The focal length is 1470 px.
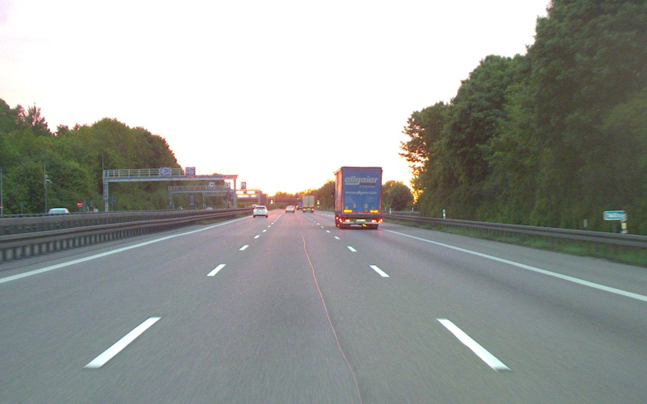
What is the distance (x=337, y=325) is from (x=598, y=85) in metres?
45.6

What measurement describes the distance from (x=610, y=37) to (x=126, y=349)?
49.3 meters

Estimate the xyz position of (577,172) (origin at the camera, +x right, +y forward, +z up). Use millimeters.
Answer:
(12503, 72398, 1424)

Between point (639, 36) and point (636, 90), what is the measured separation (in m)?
6.47

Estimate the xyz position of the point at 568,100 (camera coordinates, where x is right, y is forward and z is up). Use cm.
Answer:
(1069, 6399, 439)

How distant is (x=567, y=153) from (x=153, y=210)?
20765mm

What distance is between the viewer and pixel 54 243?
141 ft

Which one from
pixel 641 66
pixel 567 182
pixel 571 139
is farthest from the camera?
pixel 567 182

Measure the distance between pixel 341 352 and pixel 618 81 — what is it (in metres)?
47.5

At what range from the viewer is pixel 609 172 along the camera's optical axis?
62.6 meters

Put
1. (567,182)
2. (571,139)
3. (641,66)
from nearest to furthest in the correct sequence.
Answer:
(641,66), (571,139), (567,182)

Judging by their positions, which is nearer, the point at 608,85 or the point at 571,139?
the point at 608,85

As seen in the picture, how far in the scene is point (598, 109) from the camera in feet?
203

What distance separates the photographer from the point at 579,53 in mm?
62450

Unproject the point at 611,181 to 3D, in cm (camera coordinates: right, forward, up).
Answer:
(1208, 6165, 85)

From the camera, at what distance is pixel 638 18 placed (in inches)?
2387

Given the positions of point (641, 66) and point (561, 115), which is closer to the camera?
point (641, 66)

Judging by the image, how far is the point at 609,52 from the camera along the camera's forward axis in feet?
202

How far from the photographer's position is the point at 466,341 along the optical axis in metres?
16.7

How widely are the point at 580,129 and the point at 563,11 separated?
28.8 ft

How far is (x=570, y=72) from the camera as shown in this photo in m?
62.6

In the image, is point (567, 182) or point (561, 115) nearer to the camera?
point (561, 115)

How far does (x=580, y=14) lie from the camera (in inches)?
2490
